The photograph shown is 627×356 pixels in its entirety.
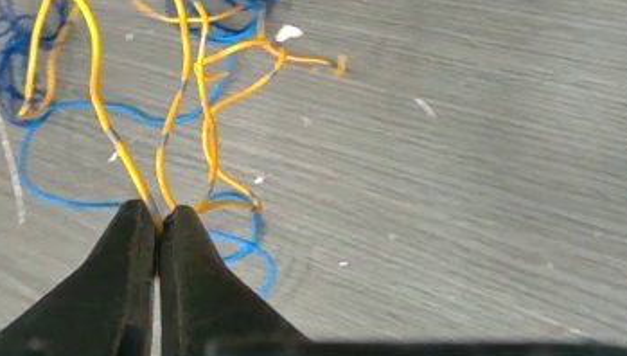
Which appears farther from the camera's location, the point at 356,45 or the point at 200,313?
the point at 356,45

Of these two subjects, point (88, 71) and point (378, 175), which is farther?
point (88, 71)

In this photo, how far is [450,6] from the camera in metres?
0.30

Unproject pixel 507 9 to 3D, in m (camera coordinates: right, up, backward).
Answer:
(0.068, 0.061, -0.291)

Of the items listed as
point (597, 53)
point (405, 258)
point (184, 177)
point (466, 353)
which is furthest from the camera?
point (184, 177)

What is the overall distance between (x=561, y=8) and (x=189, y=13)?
153 mm

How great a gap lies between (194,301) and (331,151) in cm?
23.2

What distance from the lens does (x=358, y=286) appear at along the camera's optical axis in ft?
1.06

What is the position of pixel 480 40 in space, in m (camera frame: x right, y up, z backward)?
(0.059, 0.051, -0.296)

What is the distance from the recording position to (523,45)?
29.0 centimetres

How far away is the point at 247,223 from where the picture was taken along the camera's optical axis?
0.34 meters

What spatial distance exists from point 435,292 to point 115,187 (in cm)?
15.6

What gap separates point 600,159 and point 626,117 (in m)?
0.02

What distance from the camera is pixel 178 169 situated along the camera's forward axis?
352mm

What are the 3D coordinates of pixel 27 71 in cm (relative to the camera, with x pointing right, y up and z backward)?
(-14.9, 5.5, -38.5)

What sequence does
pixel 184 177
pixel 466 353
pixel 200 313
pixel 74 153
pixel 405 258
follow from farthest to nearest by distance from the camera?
1. pixel 74 153
2. pixel 184 177
3. pixel 405 258
4. pixel 200 313
5. pixel 466 353

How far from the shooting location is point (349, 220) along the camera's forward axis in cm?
32.1

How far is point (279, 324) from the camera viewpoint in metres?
0.09

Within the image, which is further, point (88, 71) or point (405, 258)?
point (88, 71)

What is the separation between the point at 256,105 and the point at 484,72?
0.09 meters

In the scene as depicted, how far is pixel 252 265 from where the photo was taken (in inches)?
13.43

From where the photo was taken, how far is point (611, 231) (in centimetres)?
28.4

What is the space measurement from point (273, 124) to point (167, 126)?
54 mm
